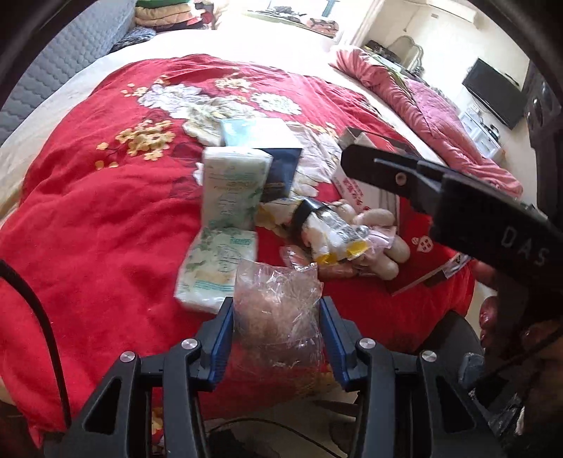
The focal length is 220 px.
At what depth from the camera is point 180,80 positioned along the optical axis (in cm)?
34.2

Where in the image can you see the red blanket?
[88, 225]

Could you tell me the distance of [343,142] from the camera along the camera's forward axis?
1.126ft

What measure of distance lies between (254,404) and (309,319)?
0.116m

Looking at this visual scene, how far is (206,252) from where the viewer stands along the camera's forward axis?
0.165m

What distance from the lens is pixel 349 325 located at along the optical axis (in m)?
0.088

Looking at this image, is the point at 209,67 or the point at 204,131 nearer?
the point at 204,131

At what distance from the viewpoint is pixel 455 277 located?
0.933 ft

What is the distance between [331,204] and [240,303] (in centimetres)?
16.1

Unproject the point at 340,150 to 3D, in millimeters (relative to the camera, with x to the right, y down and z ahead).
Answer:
(106, -167, 339)

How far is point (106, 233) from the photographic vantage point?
157mm

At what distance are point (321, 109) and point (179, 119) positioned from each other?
1.049 ft

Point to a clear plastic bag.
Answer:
[276, 299]

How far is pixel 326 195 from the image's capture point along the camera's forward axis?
0.858 feet

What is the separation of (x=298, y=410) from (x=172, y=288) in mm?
572

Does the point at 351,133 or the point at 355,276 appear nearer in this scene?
the point at 355,276

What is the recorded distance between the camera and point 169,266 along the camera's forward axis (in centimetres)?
16.9

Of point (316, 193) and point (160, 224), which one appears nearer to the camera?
point (160, 224)

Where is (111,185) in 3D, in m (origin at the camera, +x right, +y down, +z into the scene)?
(-0.180, -0.066, 0.173)
